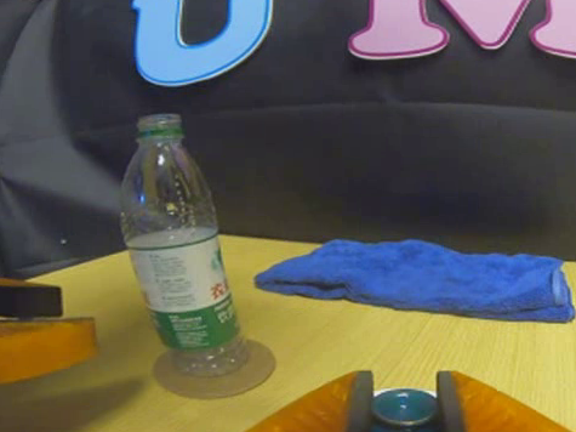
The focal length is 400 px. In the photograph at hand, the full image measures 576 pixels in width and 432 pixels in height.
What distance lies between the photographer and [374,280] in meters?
0.42

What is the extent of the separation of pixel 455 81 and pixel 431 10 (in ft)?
0.38

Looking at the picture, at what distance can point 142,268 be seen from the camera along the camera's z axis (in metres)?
0.25

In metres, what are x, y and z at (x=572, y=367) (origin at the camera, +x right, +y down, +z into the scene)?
(0.205, 0.131, 0.210)

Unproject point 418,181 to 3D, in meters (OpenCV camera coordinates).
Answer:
(0.171, -0.053, 0.487)

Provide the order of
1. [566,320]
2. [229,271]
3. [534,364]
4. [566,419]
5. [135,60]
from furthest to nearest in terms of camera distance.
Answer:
[135,60]
[229,271]
[566,320]
[534,364]
[566,419]

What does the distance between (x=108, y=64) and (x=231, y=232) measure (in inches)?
19.69

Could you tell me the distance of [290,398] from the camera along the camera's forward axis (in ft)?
0.79

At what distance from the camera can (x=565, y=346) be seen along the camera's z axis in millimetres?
240

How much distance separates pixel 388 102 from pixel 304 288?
0.928 ft

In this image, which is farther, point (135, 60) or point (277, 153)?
point (135, 60)

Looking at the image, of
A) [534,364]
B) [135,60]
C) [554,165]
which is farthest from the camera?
[135,60]

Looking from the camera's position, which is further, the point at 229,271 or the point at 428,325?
the point at 229,271

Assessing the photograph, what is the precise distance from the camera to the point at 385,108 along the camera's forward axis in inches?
18.66

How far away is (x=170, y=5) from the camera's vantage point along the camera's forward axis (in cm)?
60.3

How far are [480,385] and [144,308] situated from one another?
0.41m

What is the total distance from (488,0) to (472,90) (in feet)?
0.45

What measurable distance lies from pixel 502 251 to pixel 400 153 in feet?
0.68

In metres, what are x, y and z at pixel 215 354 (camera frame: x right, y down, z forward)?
(-0.060, 0.115, 0.272)

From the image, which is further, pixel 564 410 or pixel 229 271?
pixel 229 271

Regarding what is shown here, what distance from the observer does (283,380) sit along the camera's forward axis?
0.27m

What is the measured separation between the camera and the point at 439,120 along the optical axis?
443 millimetres

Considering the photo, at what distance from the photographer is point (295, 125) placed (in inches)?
21.58
